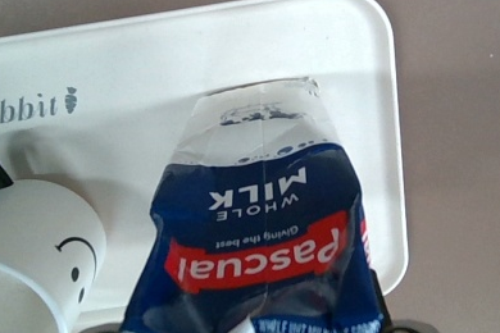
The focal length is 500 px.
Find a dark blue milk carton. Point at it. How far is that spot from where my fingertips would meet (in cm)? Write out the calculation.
Where the fingertips would meet: at (264, 291), depth ~ 16.4 cm
Dark blue milk carton: at (255, 301), depth ~ 11.6 cm
Forward = object depth - fingertip depth = 11.6 - 16.4 = -4.8 cm
Right of the fingertips ~ 0.1 cm
Down from the fingertips ~ -1.5 cm
Distance = sqrt(forward**2 + right**2 + down**2) = sqrt((-4.8)**2 + 0.1**2 + (-1.5)**2) = 5.0 cm
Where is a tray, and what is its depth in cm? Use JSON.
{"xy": [81, 108], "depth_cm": 29.6}
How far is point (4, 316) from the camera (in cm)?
30.7
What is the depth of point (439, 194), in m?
0.33
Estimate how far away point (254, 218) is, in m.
0.15
